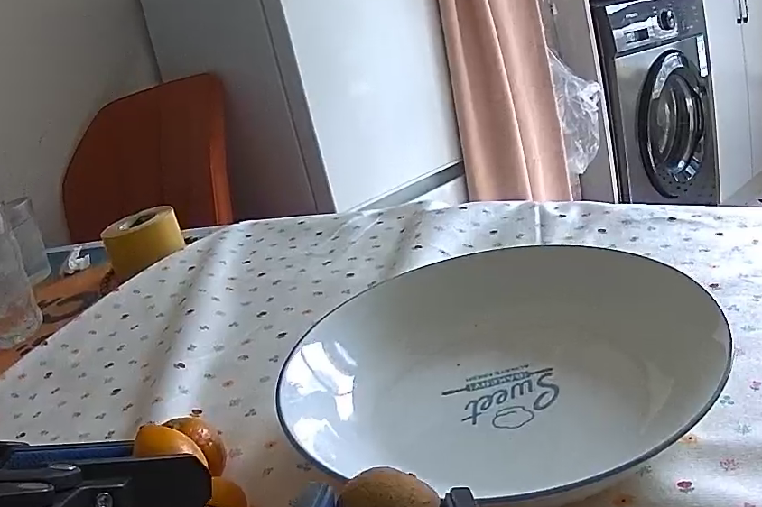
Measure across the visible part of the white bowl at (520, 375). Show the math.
True size ≈ 19.4 cm
Edge pixels: (277, 406), (731, 355)
Apparent size = √((731 - 277)² + (406 - 355)²) = 457 px
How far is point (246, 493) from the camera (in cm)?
30.0
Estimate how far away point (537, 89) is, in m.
1.29
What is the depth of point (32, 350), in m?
0.54
